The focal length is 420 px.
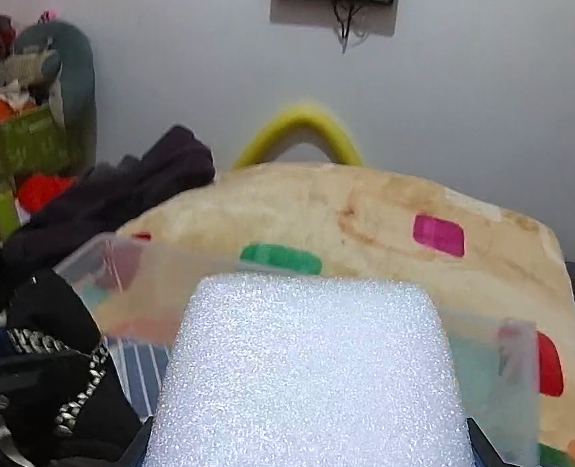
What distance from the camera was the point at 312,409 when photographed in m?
0.088

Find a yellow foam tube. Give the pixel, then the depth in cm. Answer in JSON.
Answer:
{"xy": [296, 120], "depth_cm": 145.0}

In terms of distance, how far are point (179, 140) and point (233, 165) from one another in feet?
2.460

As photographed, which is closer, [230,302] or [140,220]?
[230,302]

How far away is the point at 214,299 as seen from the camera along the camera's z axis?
4.86 inches

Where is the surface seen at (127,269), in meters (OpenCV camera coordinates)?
(-0.103, 0.020, 0.255)

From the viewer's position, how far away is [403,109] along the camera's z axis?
1349 millimetres

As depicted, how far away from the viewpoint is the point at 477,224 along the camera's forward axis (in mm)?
676

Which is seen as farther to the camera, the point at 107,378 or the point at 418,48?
the point at 418,48

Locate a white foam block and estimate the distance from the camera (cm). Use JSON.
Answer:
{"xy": [313, 465], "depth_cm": 7.6}

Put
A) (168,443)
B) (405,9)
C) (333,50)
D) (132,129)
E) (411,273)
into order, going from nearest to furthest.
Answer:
(168,443), (411,273), (405,9), (333,50), (132,129)

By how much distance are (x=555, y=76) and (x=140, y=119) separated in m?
1.555

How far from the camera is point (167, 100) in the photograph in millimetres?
1547

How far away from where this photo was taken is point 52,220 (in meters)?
0.764

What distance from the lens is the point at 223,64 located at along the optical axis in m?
1.438

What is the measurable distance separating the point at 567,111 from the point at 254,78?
1102mm

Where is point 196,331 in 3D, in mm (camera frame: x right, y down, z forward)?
(-26, 27, 113)

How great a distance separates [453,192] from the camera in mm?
765

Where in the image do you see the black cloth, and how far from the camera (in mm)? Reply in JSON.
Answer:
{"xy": [70, 372], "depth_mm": 129}

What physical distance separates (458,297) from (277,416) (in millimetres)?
471
